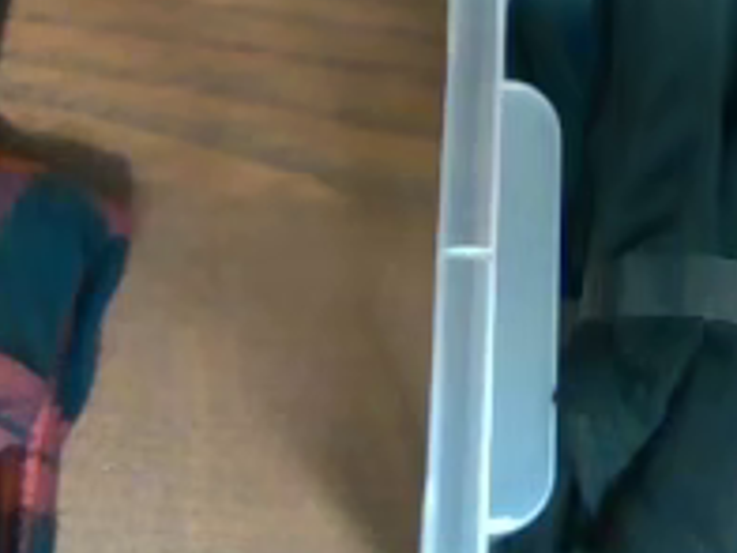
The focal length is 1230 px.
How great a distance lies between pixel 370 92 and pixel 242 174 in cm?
4.3

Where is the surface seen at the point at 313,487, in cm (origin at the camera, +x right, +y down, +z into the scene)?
(-1.3, 5.3, 32.8)

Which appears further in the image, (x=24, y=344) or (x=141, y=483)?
(x=141, y=483)

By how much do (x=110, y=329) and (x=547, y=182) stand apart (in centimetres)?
14.2

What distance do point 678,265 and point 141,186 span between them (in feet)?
0.523

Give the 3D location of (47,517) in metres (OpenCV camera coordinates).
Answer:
(-0.077, 0.057, 0.316)

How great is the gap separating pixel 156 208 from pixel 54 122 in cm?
3.7

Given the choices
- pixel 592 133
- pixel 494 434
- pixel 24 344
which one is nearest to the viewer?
pixel 494 434

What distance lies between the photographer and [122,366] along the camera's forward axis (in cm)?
32.9

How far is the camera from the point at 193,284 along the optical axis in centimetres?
33.5

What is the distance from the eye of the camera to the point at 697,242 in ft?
0.779

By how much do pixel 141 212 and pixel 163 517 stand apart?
7.9 cm

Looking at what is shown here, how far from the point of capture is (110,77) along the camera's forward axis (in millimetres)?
343

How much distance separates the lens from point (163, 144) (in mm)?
341

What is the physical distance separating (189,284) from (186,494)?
54mm

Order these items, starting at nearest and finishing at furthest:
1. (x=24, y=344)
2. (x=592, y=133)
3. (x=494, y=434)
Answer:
1. (x=494, y=434)
2. (x=592, y=133)
3. (x=24, y=344)

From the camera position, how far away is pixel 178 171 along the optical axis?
34.0 cm

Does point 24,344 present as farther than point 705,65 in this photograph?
Yes

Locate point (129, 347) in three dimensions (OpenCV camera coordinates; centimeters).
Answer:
(-6.1, 1.7, 33.0)

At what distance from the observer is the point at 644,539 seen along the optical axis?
0.817 feet

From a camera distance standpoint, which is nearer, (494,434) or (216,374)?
(494,434)

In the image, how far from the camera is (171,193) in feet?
1.111

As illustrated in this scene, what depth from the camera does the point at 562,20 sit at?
0.261 m
